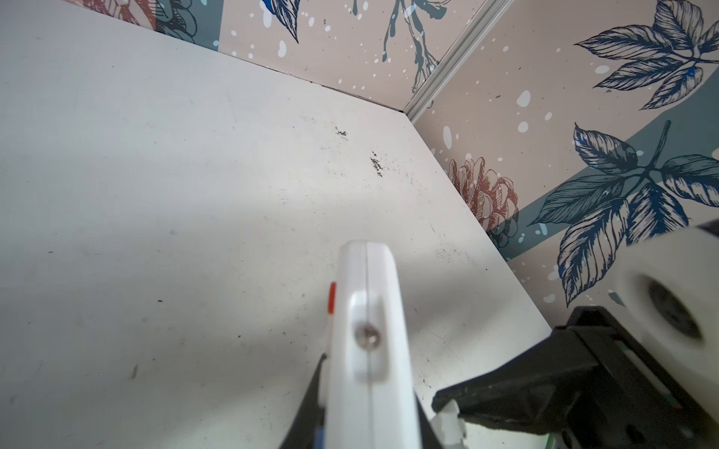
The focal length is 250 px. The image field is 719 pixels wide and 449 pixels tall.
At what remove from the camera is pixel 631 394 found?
10.8cm

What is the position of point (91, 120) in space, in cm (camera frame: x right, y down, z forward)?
(-26.0, -9.0, 24.6)

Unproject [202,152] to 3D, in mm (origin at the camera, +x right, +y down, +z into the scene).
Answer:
(-183, -74, 297)

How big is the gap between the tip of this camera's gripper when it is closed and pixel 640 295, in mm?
113

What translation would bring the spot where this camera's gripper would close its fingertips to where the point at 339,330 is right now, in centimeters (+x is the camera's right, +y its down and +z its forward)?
(-0.4, -2.3, -2.6)

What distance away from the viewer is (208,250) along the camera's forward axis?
0.24 metres

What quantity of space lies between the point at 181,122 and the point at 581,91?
2.399 feet

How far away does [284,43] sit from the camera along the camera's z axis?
1.640ft

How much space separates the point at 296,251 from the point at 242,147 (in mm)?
154

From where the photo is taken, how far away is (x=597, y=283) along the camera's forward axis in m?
0.54

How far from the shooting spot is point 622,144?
0.49 meters

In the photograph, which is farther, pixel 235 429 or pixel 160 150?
pixel 160 150

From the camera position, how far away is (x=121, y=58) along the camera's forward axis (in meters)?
0.30

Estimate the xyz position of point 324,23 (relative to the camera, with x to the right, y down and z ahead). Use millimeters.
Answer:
(-67, -368, 508)

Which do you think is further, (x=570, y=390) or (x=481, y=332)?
(x=481, y=332)

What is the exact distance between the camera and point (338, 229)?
355mm

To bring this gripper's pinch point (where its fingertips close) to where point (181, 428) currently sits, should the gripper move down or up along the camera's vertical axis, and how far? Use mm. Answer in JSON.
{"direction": "down", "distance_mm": 82}

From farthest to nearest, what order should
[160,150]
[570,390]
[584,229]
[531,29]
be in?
[531,29] > [584,229] > [160,150] > [570,390]

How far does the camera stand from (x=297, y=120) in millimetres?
443

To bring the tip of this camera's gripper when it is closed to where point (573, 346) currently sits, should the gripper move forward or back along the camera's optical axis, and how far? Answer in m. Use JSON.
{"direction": "forward", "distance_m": 0.035}

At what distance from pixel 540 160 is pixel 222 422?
0.72m

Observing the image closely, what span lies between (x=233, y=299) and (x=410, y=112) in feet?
2.49

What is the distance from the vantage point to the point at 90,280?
185 millimetres

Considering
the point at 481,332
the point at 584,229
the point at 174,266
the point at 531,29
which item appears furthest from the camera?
the point at 531,29

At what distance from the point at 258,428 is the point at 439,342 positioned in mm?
242

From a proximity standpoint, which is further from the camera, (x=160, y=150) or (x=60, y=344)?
(x=160, y=150)

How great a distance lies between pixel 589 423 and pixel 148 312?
11.41 inches
